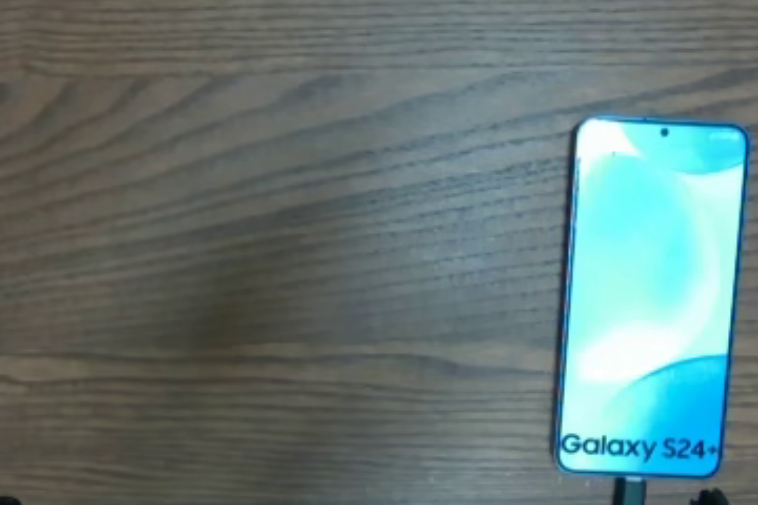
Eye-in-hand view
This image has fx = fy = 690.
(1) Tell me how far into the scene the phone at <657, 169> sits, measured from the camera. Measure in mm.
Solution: About 295 millimeters.
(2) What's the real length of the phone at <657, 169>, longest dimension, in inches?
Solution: About 6.2 inches.
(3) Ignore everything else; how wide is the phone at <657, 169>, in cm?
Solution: About 7.5 centimeters.
